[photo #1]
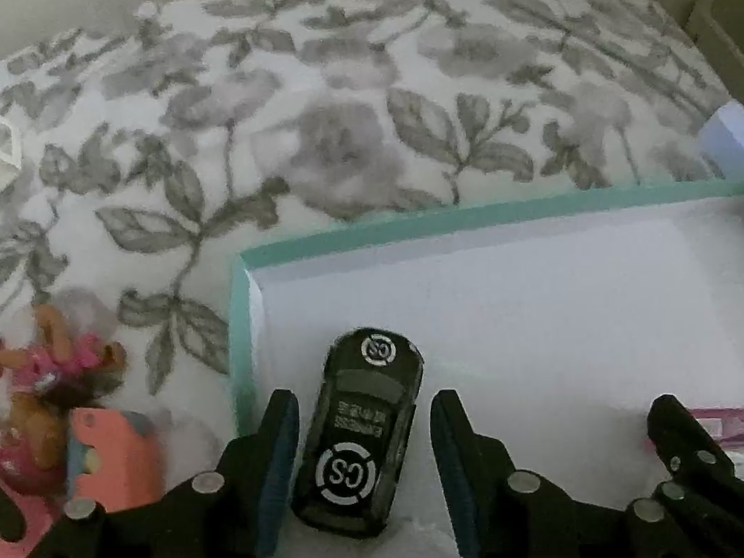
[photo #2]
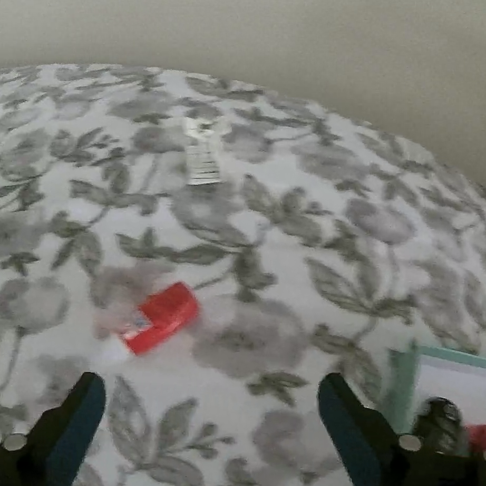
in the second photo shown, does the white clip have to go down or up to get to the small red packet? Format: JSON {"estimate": "down"}
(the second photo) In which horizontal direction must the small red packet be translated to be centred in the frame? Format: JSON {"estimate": "right"}
